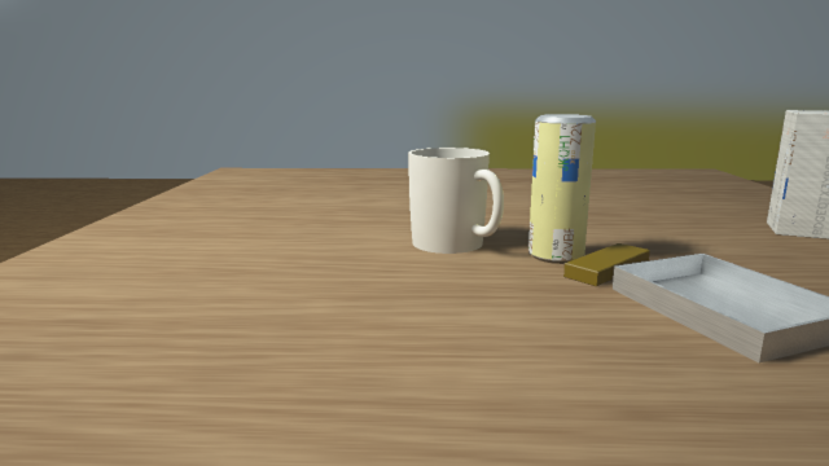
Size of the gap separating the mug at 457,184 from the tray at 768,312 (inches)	4.6 in
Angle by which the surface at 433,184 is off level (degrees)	89°
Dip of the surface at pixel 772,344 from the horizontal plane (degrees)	90°
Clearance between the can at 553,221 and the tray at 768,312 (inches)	2.5 in
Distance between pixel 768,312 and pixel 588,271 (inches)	5.1 in
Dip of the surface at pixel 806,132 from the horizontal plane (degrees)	90°
